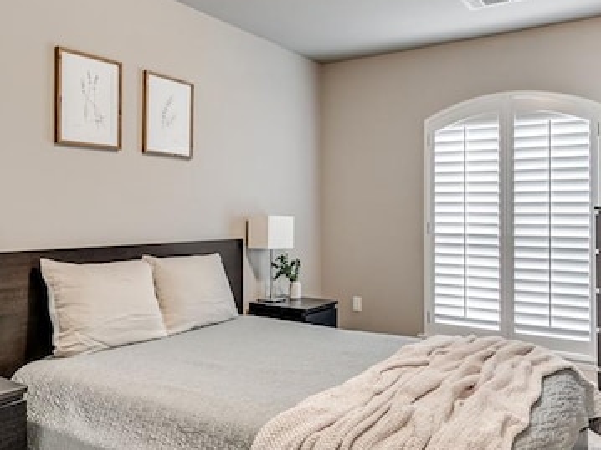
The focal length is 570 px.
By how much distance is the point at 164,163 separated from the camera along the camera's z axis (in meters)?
3.61

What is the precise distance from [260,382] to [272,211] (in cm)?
248

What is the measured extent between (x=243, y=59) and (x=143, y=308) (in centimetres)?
218

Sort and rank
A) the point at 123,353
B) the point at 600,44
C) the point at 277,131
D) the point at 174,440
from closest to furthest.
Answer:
1. the point at 174,440
2. the point at 123,353
3. the point at 600,44
4. the point at 277,131

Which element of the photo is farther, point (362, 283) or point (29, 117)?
point (362, 283)

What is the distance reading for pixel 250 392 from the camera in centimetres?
203

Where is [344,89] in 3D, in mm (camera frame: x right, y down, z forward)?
(388, -1205, 5062)

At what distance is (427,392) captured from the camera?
6.26ft

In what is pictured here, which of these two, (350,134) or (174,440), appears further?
(350,134)

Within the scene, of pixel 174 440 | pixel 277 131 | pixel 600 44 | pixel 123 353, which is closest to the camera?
pixel 174 440

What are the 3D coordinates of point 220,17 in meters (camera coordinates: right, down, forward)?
(-0.55, -1.43, 3.96)

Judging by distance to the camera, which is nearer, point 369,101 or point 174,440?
point 174,440

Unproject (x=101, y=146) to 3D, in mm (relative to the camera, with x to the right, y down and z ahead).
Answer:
(-1118, -441, 3210)

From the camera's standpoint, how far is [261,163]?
175 inches

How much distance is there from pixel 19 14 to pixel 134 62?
708 millimetres

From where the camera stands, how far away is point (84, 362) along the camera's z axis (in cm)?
246

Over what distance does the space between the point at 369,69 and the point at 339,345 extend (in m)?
2.94

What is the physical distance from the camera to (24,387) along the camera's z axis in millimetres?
2263

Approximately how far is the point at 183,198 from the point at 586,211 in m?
2.78

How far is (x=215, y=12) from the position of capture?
3861 mm

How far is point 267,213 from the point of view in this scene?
14.7 feet

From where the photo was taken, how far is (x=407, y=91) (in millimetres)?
4741

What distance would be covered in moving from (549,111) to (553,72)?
28 centimetres
